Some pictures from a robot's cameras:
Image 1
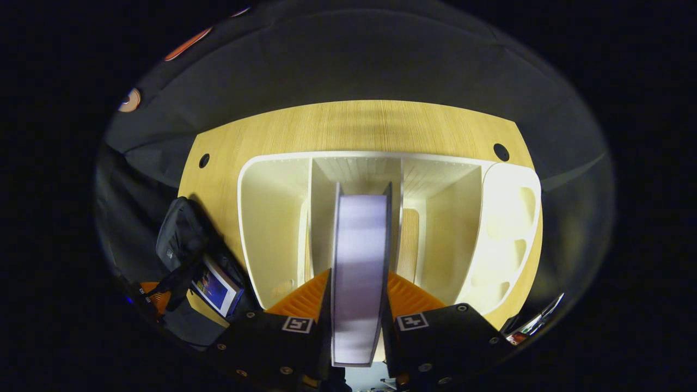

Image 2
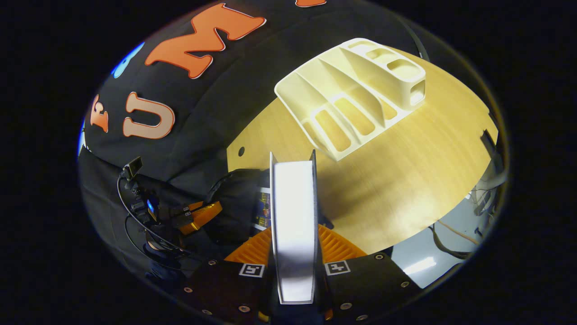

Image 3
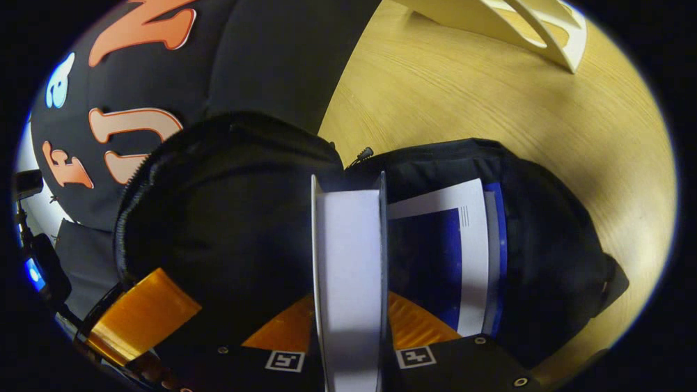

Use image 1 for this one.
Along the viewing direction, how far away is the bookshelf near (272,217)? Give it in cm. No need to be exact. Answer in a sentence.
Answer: The z-distance from the camera to the bookshelf near (272,217) is 24 cm.
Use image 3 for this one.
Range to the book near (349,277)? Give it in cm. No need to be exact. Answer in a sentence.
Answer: The depth of the book near (349,277) is 10 cm.
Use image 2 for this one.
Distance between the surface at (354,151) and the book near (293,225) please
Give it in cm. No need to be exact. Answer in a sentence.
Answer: From the surface at (354,151) to the book near (293,225) it is 32 cm.
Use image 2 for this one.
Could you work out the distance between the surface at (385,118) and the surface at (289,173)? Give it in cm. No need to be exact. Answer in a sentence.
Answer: The distance separating the surface at (385,118) and the surface at (289,173) is roughly 36 cm.
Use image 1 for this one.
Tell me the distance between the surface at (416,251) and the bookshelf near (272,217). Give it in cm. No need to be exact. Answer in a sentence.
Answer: In the real scene, the surface at (416,251) and the bookshelf near (272,217) are separated by 25 cm, point to point.
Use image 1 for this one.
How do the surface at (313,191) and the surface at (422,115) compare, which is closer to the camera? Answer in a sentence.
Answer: Between the surface at (422,115) and the surface at (313,191), the nearer to the camera turns out to be the surface at (313,191).
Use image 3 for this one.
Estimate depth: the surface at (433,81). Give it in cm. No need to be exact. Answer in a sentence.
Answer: The distance from the camera to the surface at (433,81) comes out to 24 cm.
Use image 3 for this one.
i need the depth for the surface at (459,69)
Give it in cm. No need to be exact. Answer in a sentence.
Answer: The image puts the surface at (459,69) at a depth of 20 cm.
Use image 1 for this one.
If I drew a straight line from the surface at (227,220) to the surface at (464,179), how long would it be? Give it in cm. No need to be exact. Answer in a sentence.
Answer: A straight line from the surface at (227,220) to the surface at (464,179) would be 47 cm long.
